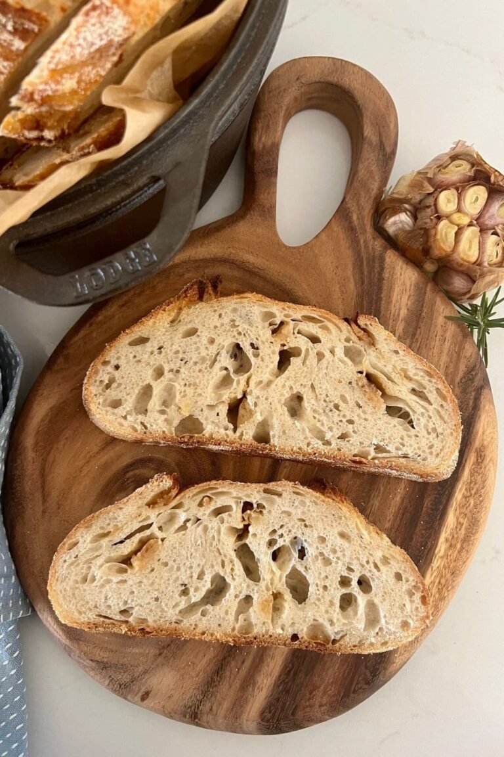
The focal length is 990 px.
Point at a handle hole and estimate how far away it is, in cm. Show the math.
Pixel: (91, 238)
Endpoints: (26, 262), (161, 210)
Size in pixels = sqrt((161 - 26)^2 + (262 - 210)^2) = 145 px
True size: about 6.8 cm
Depth = focal length * true size / size in pixels = 990 * 6.8 / 145 = 46.4 cm
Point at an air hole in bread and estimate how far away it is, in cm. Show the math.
Pixel: (208, 596)
Endpoints: (184, 618), (226, 581)
Size in pixels = sqrt((226 - 184)^2 + (618 - 581)^2) = 56 px
True size: about 3.0 cm
Depth = focal length * true size / size in pixels = 990 * 3.0 / 56 = 53.0 cm
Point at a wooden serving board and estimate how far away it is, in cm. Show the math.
Pixel: (114, 466)
Endpoints: (168, 716), (368, 75)
Size in pixels = sqrt((368 - 168)^2 + (716 - 75)^2) = 671 px
True size: about 36.3 cm
Depth = focal length * true size / size in pixels = 990 * 36.3 / 671 = 53.6 cm
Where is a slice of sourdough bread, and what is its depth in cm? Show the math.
Pixel: (239, 571)
Endpoints: (54, 556), (423, 583)
Size in pixels = sqrt((423 - 54)^2 + (583 - 556)^2) = 370 px
True size: about 19.4 cm
Depth = focal length * true size / size in pixels = 990 * 19.4 / 370 = 51.9 cm
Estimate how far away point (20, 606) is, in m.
0.529
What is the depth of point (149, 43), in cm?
43.3
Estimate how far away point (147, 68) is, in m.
0.427
